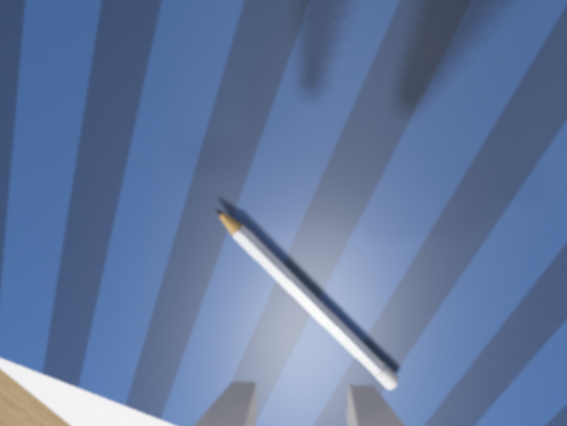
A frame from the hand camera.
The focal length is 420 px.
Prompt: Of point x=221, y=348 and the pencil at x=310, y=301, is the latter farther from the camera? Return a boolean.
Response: false

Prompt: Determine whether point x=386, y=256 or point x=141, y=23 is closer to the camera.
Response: point x=141, y=23

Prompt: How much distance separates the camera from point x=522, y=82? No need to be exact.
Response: 138mm

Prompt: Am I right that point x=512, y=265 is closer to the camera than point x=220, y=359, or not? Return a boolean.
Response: true

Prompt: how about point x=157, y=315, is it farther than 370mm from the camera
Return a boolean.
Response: false

